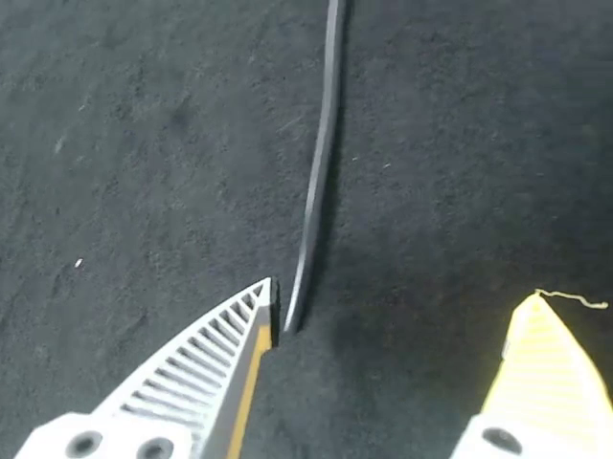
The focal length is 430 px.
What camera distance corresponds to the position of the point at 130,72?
17.6 centimetres

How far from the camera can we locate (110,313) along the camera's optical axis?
0.545 feet

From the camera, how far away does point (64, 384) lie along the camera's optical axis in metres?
0.17

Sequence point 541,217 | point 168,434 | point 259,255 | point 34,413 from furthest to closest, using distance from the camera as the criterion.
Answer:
point 34,413 → point 259,255 → point 541,217 → point 168,434

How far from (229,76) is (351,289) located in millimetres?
89

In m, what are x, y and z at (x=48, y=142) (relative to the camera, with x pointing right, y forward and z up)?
(-0.105, 0.186, 0.034)

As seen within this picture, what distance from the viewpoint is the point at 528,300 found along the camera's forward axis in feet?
0.39

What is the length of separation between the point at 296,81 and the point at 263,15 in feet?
0.10

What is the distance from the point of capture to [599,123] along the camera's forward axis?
121mm

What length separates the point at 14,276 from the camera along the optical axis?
0.18m

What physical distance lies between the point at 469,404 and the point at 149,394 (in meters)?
0.09

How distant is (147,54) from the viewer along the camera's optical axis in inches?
6.85

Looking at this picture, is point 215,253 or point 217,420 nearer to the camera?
point 217,420

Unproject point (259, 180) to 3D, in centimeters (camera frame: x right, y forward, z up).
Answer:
(-1.3, 15.3, 1.5)

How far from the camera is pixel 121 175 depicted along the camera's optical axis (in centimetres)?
17.2

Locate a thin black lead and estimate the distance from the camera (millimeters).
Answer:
(321,163), 146 millimeters

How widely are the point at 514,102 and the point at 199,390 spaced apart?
116 mm
